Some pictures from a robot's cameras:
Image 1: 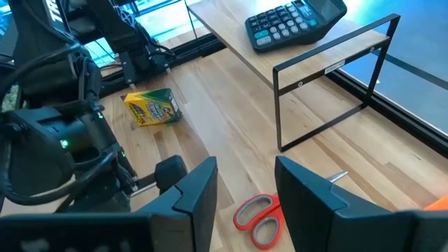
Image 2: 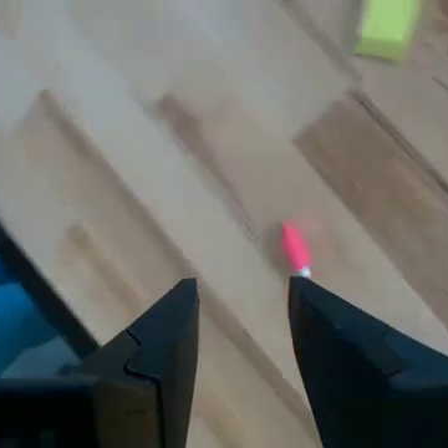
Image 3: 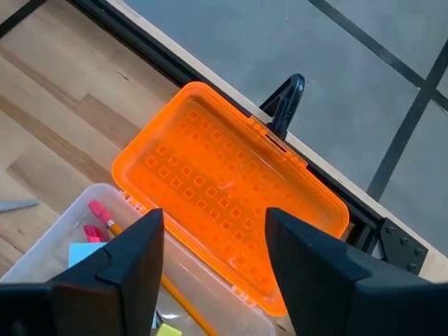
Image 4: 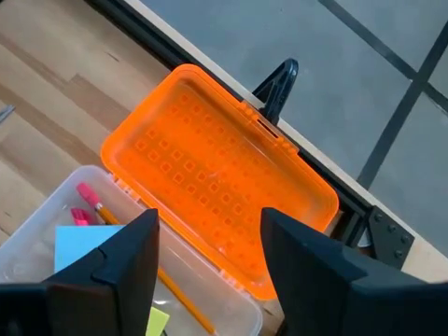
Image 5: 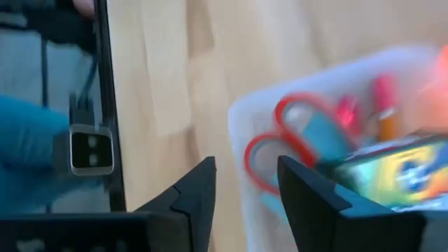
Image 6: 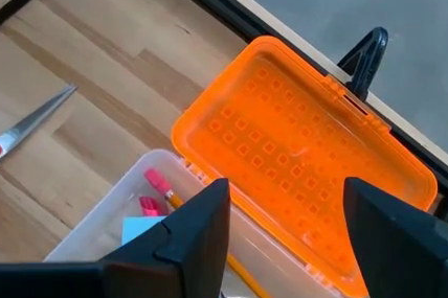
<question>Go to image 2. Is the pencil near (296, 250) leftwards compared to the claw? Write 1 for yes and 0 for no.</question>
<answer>0</answer>
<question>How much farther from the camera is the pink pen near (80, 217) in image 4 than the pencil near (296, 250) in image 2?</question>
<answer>2.7 inches</answer>
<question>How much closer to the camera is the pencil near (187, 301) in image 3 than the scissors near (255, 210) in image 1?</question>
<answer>2.2 inches</answer>
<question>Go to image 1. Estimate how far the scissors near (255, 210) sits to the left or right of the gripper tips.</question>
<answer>Right by 1.2 inches</answer>
